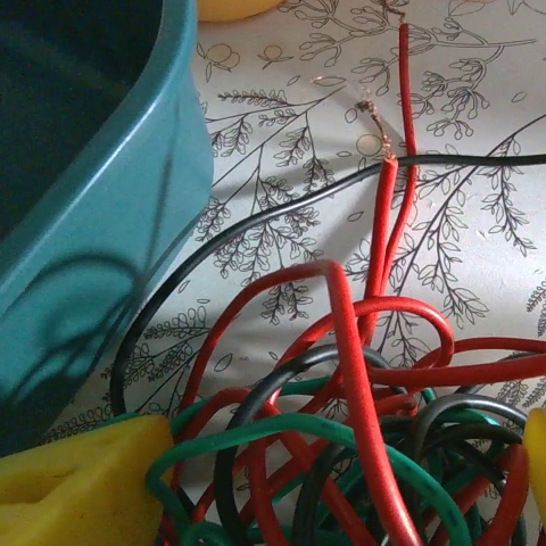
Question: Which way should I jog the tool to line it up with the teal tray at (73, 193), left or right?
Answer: Left.

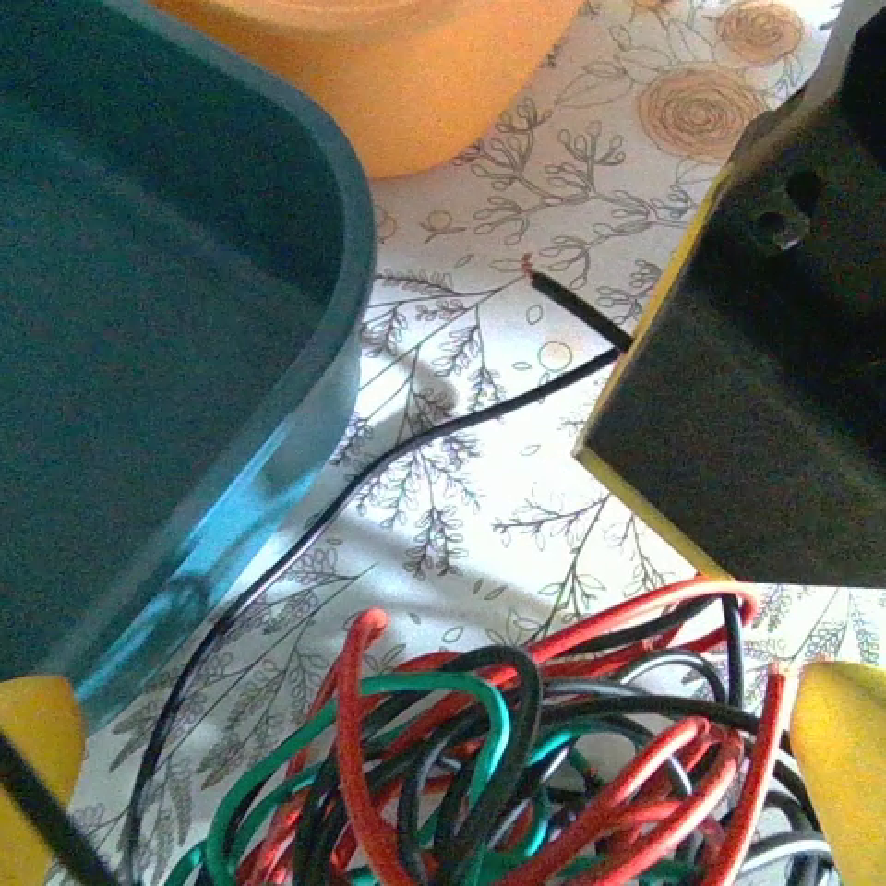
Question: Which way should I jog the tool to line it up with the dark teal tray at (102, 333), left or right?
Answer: Left.

